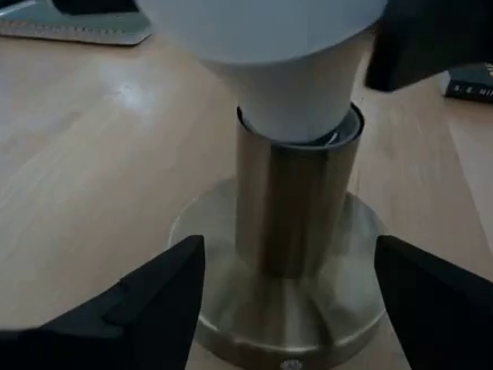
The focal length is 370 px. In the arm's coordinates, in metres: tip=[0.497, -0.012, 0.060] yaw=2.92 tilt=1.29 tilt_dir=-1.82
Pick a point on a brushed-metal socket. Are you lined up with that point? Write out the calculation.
Brushed-metal socket: at (289, 207)
Going straight down, the gripper lands at: (274, 333)
Error right in the picture ≈ 0.001 m
Error up in the picture ≈ 0.018 m
Picture right, in the arm's axes = (cos(yaw), sin(yaw)) = (cos(2.92), sin(2.92)) = (-0.976, 0.220)
Picture up, in the arm's axes = (-sin(yaw), cos(yaw)) = (-0.220, -0.976)
Move = error right * picture right + error up * picture up = 0.001 * (-0.976, 0.220) + 0.018 * (-0.220, -0.976) = (-0.005, -0.017) m
Target = tip + move = (0.497, -0.012) + (-0.005, -0.017) = (0.492, -0.029) m
Distance to move = sqrt((-0.005)^2 + (-0.017)^2) = 0.018 m
Lined up (within 0.02 m)? 0.018 < 0.02, so yes
